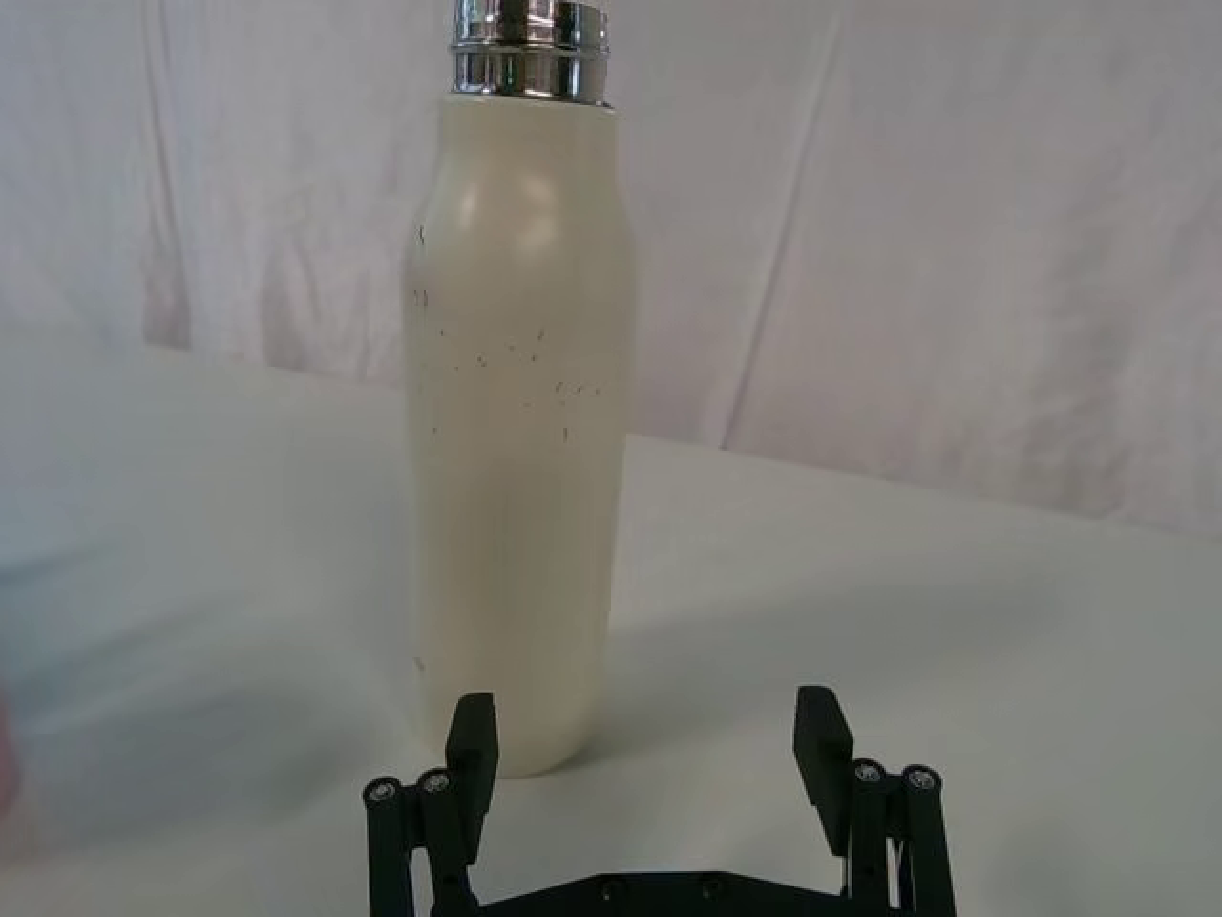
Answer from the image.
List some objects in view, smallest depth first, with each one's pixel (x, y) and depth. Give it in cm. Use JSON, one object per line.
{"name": "cream metal bottle", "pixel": [520, 281], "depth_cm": 18.3}
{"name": "white curtain", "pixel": [957, 245], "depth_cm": 49.3}

